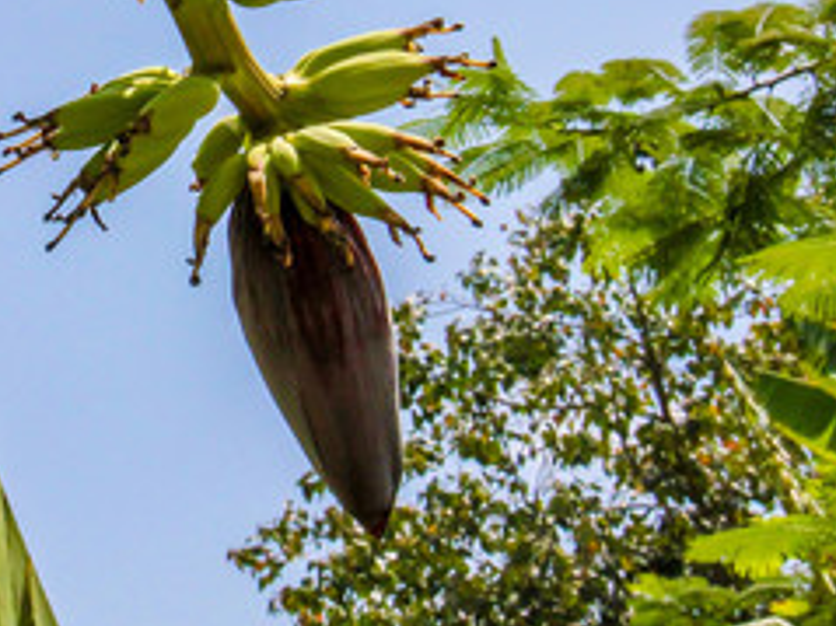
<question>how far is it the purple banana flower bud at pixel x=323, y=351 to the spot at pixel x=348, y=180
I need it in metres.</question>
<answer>0.11</answer>
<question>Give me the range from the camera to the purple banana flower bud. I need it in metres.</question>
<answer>1.26</answer>
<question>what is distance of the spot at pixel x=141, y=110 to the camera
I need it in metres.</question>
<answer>1.35</answer>
